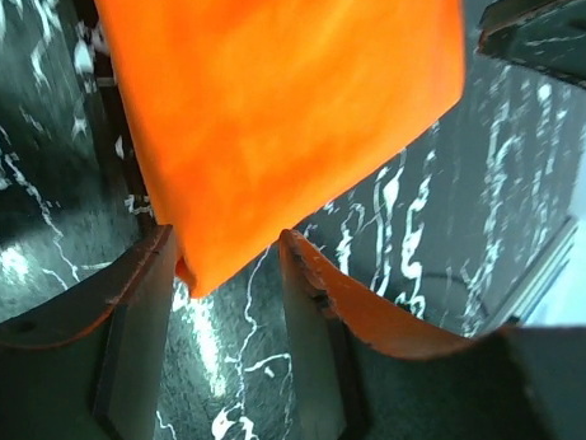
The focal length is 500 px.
Query: How far from the camera would you say the orange cloth at 277,3 is? (in inches) Return JSON.
Result: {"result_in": 6.4}
Query: What lateral correction lines the TCP up with the orange cloth at 277,3? (in inches) Return JSON. Positive means right.
Result: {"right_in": 0.6}
